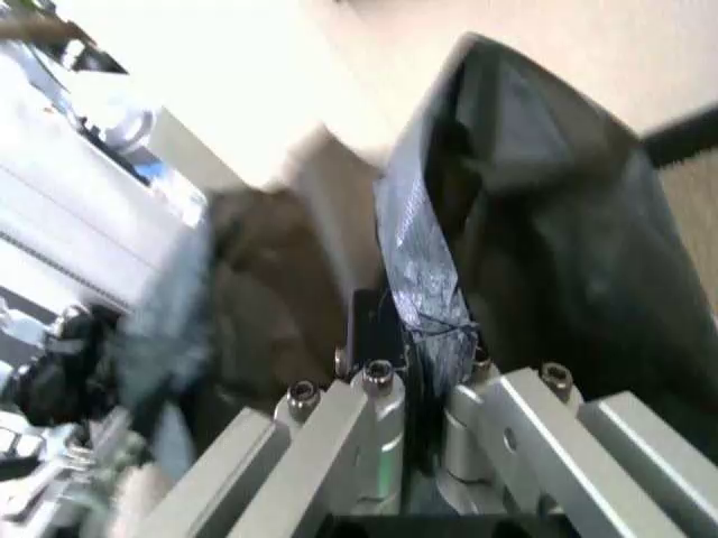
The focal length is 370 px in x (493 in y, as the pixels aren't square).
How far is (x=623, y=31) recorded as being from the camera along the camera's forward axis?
39.7cm

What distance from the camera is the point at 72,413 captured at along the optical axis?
988 mm

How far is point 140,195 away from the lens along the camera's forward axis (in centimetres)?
113.7

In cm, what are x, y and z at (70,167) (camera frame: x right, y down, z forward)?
(-80.4, -22.1, 101.3)

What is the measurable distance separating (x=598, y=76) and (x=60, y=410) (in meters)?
1.298

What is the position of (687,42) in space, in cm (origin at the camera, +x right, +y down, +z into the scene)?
(35.9, -18.7, 38.9)

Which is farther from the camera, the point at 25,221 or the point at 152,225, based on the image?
the point at 152,225

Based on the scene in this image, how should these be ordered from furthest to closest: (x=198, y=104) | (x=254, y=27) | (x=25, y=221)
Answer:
(x=25, y=221)
(x=198, y=104)
(x=254, y=27)

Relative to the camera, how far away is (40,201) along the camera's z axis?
0.965 metres

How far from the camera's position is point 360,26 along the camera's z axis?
0.472 metres

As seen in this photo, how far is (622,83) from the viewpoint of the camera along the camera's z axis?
0.435 m

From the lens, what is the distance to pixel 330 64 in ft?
1.719

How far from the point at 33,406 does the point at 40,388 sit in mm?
37

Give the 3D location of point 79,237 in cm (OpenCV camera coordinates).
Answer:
(-77.9, -7.4, 101.4)

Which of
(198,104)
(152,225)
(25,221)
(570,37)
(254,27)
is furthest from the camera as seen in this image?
(152,225)

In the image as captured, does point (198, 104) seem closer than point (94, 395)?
Yes

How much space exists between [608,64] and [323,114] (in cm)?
38.8

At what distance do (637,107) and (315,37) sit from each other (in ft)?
1.379

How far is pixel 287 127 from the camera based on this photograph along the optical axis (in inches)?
24.72

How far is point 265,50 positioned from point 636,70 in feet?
1.584

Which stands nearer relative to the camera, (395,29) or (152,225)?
(395,29)

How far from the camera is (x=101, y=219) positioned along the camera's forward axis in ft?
3.456

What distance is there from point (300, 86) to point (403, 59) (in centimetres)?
16.8
